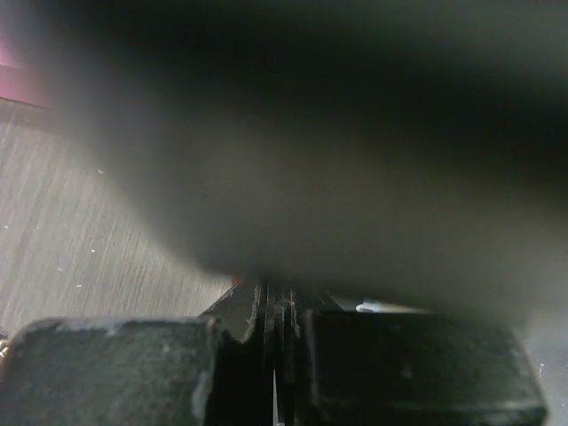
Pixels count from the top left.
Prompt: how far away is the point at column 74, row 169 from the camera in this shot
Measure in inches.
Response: approx. 13.5 inches

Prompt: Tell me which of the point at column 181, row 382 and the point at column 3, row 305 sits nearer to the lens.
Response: the point at column 181, row 382

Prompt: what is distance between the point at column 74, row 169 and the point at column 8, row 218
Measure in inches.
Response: approx. 2.8 inches

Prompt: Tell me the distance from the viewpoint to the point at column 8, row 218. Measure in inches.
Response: approx. 12.6 inches

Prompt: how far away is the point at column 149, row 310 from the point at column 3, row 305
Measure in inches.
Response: approx. 4.9 inches

